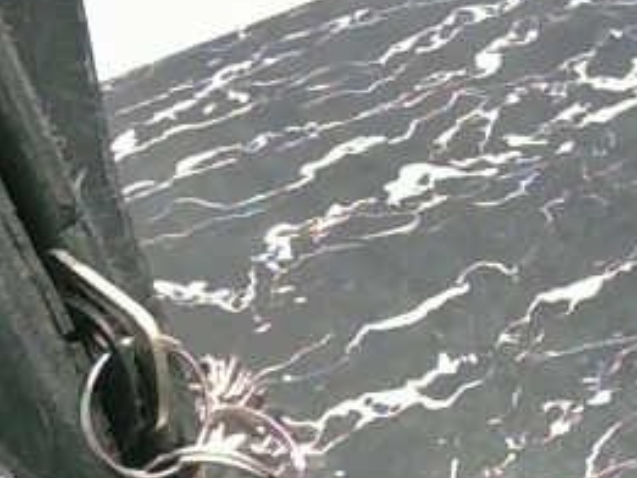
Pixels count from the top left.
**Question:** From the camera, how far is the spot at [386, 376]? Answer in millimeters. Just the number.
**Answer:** 418

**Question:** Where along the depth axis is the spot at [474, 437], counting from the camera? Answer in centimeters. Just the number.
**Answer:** 38.2

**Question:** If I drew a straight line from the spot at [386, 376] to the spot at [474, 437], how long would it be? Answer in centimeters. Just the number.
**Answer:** 5.0

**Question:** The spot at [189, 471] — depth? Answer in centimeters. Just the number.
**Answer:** 13.9

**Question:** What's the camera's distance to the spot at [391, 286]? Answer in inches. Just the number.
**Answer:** 18.5

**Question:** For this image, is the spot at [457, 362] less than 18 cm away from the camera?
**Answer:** no

